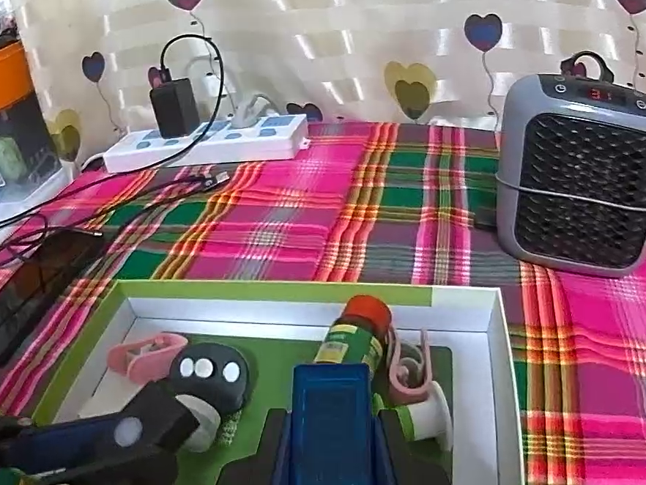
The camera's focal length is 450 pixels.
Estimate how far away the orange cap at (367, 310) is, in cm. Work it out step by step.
Real size ≈ 2.5 cm
Opposite edges: (348, 300), (390, 322)
Size in pixels = √((390 - 348)² + (322 - 300)²) = 47 px
Distance from the camera = focal length × real size / size in pixels = 450 × 2.5 / 47 = 23.9 cm
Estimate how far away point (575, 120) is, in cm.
21.5
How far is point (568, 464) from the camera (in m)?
0.189
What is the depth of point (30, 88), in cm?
43.7
